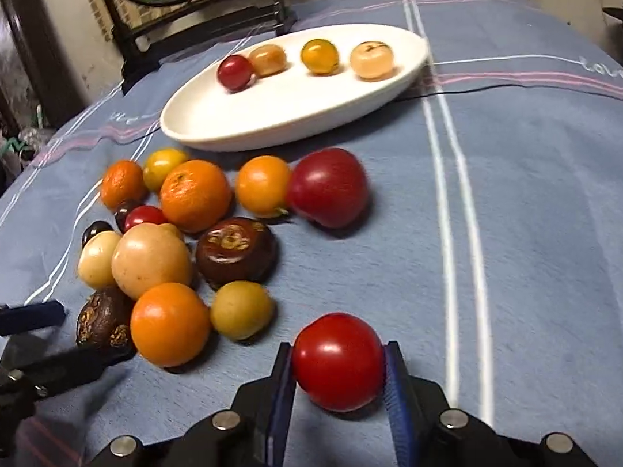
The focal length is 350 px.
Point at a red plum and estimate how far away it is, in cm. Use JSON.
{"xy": [329, 187], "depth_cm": 16.5}
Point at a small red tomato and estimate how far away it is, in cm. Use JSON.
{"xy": [338, 361], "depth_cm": 10.3}
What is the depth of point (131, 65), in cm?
55.7
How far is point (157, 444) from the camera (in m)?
0.07
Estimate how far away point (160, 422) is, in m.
0.13
